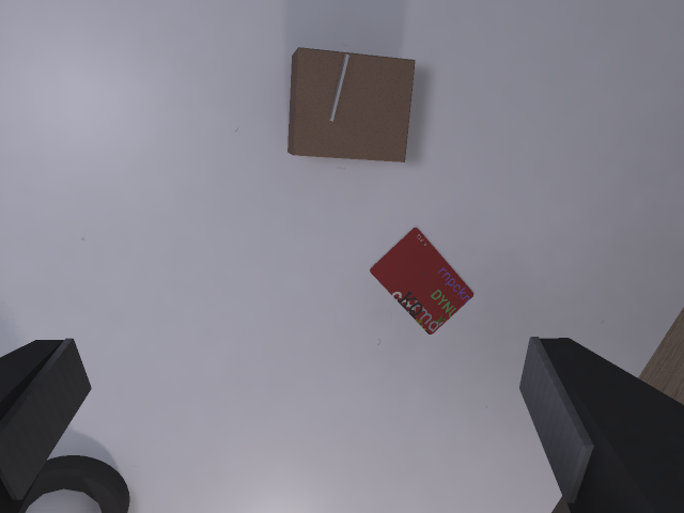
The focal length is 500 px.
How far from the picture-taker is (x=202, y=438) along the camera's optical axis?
42.2cm

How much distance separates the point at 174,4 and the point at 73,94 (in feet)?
0.303

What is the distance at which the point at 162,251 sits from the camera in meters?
0.376

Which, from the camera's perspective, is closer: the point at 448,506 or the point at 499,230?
the point at 499,230

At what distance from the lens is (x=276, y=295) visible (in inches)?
15.86

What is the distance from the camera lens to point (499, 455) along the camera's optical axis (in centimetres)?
49.0

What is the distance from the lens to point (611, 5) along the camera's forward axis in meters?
0.398

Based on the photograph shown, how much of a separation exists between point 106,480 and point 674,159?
0.557 m

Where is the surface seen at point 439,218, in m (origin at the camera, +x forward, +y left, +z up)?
(0.415, -0.082, 0.032)

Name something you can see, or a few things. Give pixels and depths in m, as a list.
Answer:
- box (359, 109): 0.338 m
- card (421, 281): 0.425 m

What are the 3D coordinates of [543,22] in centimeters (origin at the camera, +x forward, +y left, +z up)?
(39.1, -15.9, 18.4)

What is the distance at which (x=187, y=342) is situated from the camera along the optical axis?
15.67 inches

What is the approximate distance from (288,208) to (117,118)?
5.35 inches

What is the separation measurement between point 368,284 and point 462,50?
0.652ft

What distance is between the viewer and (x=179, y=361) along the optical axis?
0.401 metres

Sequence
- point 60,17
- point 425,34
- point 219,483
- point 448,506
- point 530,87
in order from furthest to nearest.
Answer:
point 448,506 > point 219,483 > point 530,87 > point 425,34 > point 60,17

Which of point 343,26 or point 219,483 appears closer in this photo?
point 343,26

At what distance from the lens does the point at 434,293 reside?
43.0 centimetres
